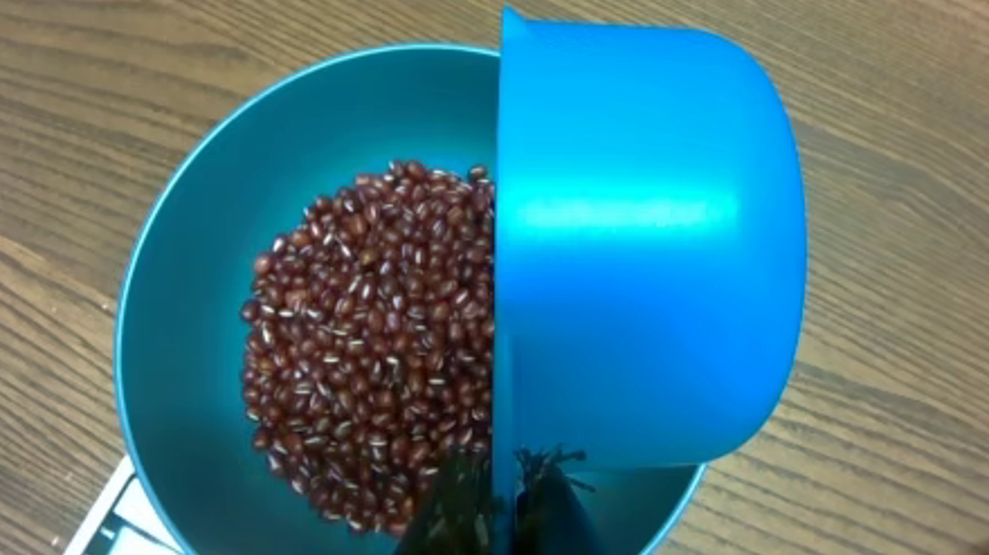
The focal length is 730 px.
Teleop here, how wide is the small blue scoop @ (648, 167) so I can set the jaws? Close to 0.045 meters.
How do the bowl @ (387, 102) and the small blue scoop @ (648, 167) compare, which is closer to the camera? The small blue scoop.
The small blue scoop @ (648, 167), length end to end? Approximately 0.070 meters.
